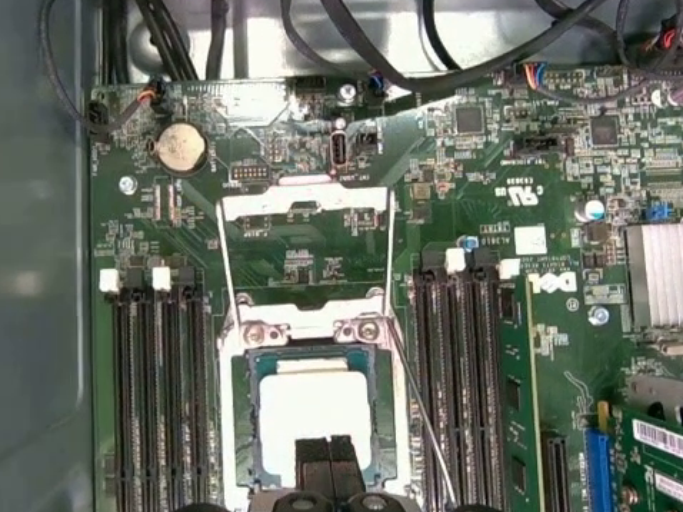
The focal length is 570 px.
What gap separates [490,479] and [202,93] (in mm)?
200

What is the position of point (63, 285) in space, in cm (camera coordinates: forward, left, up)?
(20.8, 10.5, -1.1)

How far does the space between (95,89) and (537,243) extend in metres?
0.200

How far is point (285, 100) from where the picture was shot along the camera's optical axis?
23.9cm

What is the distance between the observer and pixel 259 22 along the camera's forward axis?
25.4 cm

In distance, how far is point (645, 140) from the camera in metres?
0.252

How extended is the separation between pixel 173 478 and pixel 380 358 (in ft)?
0.317

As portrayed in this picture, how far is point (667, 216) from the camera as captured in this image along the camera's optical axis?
250 millimetres

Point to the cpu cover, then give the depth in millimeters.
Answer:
(305, 198), 236 millimeters

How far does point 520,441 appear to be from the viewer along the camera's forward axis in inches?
8.71

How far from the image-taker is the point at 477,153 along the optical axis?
245 mm

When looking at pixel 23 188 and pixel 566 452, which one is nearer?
pixel 23 188

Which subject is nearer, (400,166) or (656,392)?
(656,392)

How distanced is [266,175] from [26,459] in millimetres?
136

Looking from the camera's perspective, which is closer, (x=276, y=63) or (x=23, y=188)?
(x=23, y=188)

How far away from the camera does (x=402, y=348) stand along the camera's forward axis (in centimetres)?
22.5

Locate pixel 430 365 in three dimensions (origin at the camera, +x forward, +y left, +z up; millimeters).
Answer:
(237, -36, -44)

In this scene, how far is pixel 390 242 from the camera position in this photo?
237mm
